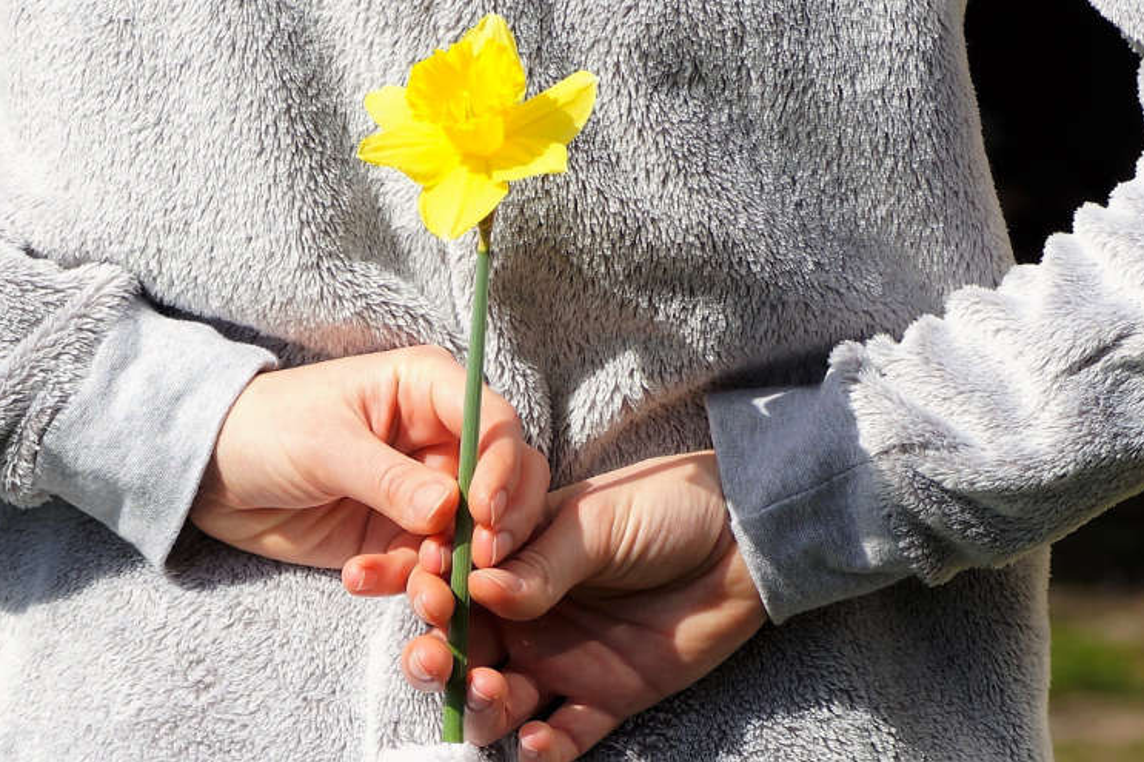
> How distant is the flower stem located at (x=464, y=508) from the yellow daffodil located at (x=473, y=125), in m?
0.15m
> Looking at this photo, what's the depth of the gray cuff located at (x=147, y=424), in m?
1.29m
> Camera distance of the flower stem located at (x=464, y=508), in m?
1.25m
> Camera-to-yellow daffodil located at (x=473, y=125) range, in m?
1.17m
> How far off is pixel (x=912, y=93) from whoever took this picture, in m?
1.28m
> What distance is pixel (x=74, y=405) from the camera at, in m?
1.30m
